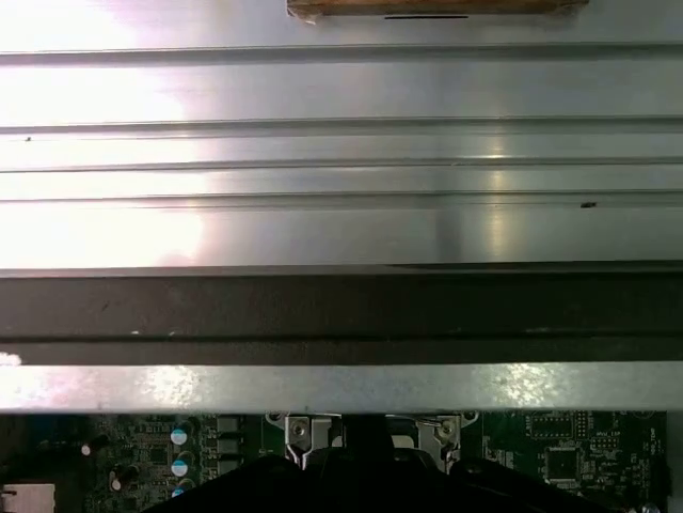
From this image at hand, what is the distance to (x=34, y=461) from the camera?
0.19 meters

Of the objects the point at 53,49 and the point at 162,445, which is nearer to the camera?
the point at 162,445

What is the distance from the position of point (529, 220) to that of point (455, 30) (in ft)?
0.36

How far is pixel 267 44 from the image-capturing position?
22.6 centimetres

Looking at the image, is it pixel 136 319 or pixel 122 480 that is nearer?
pixel 136 319

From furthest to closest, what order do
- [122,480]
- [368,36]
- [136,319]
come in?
[368,36], [122,480], [136,319]

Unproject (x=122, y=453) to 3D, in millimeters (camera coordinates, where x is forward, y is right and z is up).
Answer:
(206, -106, -94)

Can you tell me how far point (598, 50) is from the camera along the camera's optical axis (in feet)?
0.73

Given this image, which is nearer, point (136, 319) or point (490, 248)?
point (136, 319)

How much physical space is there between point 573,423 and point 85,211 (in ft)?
0.91

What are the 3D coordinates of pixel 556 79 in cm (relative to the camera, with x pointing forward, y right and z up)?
(22.5, 11.6, 9.7)

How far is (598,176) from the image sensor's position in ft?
0.76

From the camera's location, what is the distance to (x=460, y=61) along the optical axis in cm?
22.6

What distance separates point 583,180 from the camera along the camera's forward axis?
0.23 m

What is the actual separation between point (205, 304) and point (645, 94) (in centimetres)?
26.5

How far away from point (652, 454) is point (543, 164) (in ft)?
0.51

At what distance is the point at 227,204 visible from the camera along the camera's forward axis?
0.23 m

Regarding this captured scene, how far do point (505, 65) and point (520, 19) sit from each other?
0.03 meters

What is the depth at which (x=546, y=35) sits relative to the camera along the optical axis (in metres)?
0.22

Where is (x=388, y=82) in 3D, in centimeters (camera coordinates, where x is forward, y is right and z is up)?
(22.6, 2.7, 9.5)

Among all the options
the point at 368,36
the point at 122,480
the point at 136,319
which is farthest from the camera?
the point at 368,36

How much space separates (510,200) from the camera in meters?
0.23

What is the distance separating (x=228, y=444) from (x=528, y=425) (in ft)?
0.47
